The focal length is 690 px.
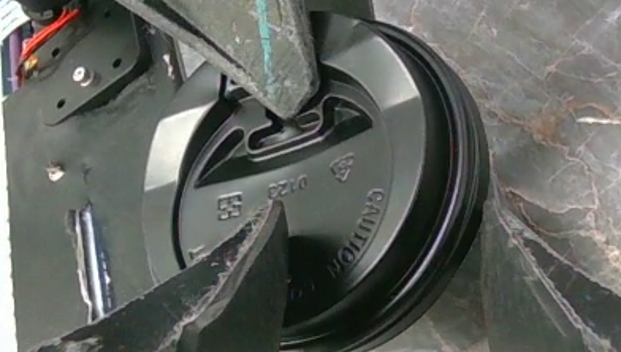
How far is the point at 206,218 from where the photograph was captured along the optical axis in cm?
16.9

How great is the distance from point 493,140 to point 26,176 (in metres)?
0.26

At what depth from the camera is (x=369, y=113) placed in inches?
6.05

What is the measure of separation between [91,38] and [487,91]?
23.5 centimetres

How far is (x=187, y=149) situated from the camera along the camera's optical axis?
0.590 feet

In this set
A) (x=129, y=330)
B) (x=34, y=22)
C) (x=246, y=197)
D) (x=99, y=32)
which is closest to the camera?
(x=129, y=330)

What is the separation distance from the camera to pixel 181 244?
171mm

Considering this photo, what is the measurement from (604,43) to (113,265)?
0.770 ft

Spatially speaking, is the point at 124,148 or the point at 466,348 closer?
the point at 466,348

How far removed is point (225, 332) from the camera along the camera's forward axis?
0.09m

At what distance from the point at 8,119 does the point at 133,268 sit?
152 mm

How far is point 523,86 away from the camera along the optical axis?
0.25 metres

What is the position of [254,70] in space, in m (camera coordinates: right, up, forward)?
(-0.013, 0.025, 0.167)

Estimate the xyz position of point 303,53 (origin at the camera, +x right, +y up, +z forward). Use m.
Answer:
(-0.001, 0.029, 0.162)

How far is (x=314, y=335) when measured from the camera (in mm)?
143

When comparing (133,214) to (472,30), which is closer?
(472,30)

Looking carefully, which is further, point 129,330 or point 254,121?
point 254,121

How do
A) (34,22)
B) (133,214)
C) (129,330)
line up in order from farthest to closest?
1. (34,22)
2. (133,214)
3. (129,330)

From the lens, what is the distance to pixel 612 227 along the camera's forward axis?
0.21m

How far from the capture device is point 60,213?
14.15 inches

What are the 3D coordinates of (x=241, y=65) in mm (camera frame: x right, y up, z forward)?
(-16, 27, 168)

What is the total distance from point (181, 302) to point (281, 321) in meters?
0.04
